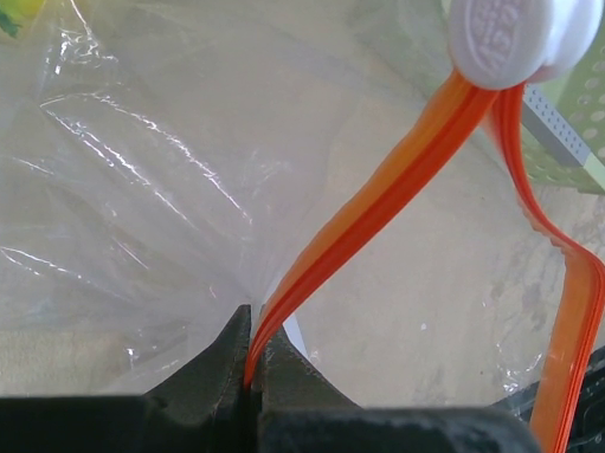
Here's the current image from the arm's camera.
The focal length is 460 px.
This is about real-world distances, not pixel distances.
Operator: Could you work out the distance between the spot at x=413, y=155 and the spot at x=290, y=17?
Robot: Approximately 216 mm
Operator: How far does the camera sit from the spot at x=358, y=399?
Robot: Approximately 325 mm
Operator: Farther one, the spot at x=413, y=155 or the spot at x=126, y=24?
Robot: The spot at x=126, y=24
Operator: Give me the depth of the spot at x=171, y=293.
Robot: Approximately 248 mm
